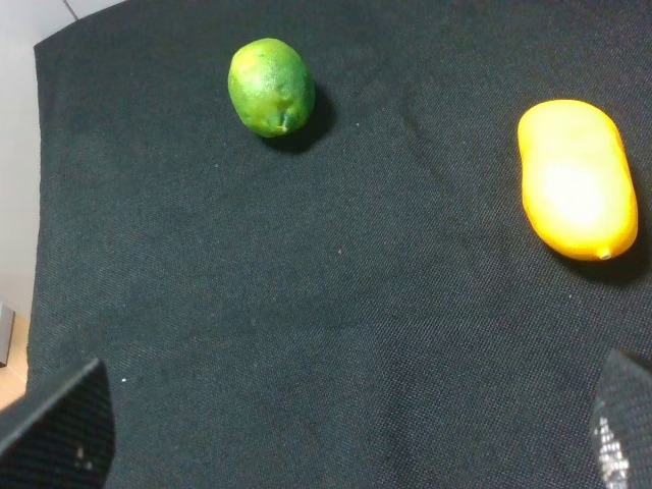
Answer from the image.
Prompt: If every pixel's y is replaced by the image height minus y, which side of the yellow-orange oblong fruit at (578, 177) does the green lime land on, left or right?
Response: left

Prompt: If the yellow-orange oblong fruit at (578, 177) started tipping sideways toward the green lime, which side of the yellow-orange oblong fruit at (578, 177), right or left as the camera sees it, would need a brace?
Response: left

